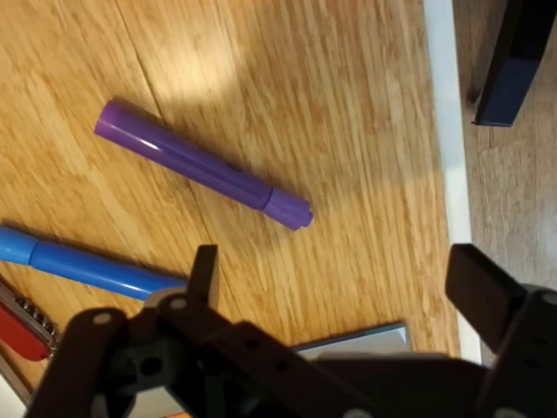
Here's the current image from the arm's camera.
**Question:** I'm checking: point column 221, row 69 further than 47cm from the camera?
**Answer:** no

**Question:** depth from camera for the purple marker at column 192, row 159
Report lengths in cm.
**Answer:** About 21.9cm from the camera.

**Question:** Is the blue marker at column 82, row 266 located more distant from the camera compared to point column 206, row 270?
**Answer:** yes

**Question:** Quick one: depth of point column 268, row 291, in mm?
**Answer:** Approximately 273mm.

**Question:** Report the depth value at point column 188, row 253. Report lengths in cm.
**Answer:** The camera is 25.6cm from point column 188, row 253.

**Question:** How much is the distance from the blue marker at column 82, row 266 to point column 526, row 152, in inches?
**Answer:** Looks like 44.8in.

